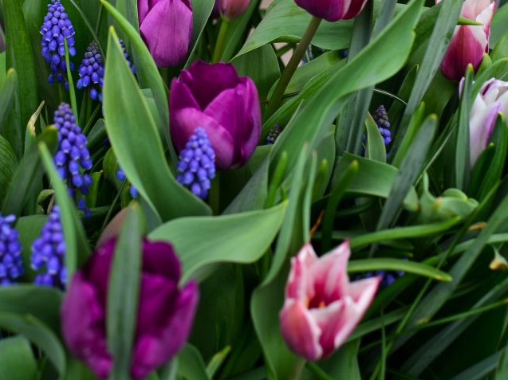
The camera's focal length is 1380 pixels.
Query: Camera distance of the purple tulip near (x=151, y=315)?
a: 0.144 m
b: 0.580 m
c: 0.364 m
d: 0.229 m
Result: b: 0.580 m
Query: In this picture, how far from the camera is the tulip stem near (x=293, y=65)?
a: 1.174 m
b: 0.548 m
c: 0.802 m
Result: c: 0.802 m
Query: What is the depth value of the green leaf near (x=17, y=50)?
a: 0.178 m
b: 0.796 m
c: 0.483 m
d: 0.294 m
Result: b: 0.796 m
